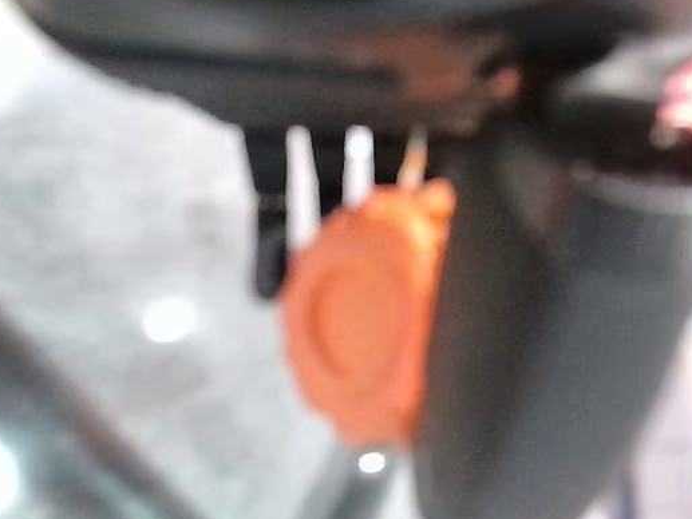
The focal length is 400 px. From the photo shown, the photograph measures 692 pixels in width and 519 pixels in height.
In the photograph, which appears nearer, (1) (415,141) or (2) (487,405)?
(2) (487,405)

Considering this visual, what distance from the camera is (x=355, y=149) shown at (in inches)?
7.20

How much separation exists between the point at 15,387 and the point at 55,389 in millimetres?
17

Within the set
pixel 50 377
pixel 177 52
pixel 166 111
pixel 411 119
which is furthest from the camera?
pixel 166 111

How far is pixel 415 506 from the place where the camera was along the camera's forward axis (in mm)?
81

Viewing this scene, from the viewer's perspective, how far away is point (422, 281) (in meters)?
0.101

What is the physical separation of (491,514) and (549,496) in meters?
0.011

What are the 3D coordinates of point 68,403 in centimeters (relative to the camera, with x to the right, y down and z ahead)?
(-12.2, 6.3, 18.6)

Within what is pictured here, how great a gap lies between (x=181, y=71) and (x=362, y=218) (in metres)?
0.074

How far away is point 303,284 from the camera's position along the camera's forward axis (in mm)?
136

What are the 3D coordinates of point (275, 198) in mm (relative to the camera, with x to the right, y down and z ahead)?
(-23, -20, 135)

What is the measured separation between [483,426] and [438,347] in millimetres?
13

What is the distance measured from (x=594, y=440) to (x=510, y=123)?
0.149 ft

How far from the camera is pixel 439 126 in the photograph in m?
0.072

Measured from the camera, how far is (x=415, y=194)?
126 mm

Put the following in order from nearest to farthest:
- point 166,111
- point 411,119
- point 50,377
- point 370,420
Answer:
point 411,119
point 370,420
point 50,377
point 166,111

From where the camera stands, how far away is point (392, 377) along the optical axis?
0.107 meters

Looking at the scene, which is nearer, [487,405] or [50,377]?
[487,405]

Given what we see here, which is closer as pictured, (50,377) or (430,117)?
(430,117)

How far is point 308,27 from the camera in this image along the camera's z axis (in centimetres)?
4.3

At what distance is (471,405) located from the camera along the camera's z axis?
62 millimetres

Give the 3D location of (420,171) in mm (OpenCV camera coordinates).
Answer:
(25, -30, 136)

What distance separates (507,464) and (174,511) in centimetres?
18.4
